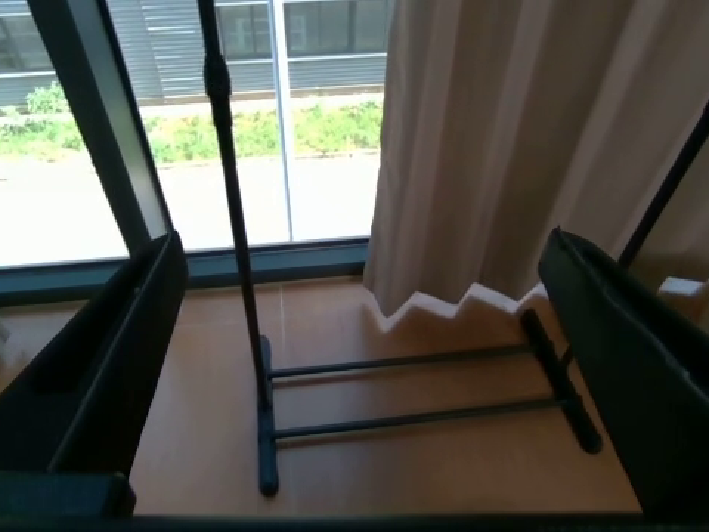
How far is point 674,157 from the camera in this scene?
1.088 m

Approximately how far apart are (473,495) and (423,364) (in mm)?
353

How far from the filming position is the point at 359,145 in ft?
4.701

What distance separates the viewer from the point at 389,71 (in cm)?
90.6

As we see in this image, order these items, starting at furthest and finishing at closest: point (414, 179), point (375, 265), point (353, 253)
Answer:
point (353, 253) → point (375, 265) → point (414, 179)

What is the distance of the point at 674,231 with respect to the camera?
4.185 feet

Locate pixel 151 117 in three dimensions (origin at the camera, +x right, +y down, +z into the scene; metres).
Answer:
(-0.477, -0.349, 1.107)

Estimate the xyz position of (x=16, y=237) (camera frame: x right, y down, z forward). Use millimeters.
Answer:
(-1065, -92, 1465)

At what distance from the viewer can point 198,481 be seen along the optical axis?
3.541ft

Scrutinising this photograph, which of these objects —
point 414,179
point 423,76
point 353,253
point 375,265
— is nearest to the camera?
point 423,76

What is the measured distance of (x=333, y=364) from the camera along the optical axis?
4.286 feet

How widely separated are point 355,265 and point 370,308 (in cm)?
14.3

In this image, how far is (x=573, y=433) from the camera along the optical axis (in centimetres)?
121.6

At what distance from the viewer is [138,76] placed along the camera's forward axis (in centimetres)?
103.6

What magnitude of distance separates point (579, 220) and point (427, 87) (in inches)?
22.73

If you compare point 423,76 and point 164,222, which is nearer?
point 423,76

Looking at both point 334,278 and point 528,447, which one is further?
point 334,278

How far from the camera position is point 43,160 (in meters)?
1.330

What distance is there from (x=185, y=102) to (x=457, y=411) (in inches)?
39.19

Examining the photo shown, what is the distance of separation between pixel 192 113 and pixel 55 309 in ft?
2.463

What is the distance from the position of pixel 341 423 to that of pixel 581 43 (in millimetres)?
965

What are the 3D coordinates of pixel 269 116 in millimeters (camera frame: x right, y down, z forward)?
(-234, -410, 1308)

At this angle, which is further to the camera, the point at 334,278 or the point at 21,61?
the point at 334,278
